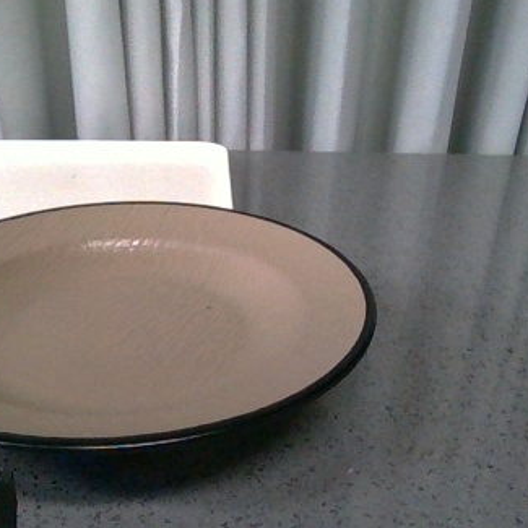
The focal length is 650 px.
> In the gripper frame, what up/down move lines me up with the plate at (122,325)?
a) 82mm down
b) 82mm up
a) 82mm down
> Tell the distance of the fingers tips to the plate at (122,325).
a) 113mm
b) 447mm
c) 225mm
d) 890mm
c) 225mm
